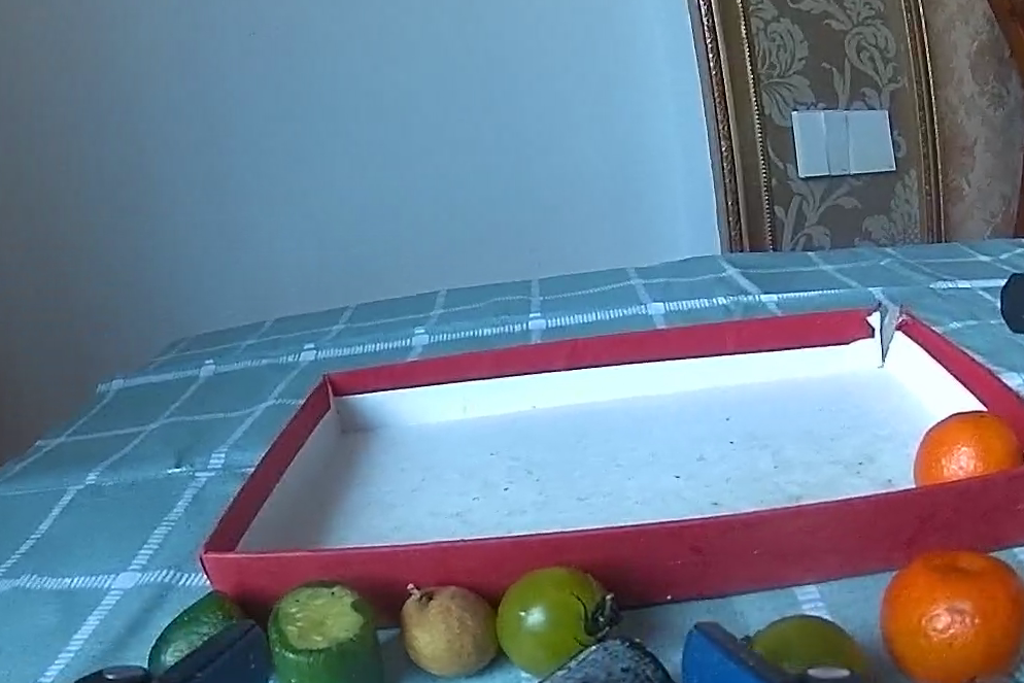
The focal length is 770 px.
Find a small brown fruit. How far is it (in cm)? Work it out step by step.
Pixel: (448, 630)
Endpoints: (401, 631), (496, 631)
Apparent span = 496 − 401 = 95 px
Physical span ≈ 2.8 cm
Distance = focal length × physical span ÷ apparent span = 770 × 2.8 ÷ 95 = 22.7 cm
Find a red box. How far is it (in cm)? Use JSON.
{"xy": [644, 551], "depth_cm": 22.9}
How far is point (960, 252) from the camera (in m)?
0.629
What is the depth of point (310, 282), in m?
0.910
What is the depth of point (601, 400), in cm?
40.1
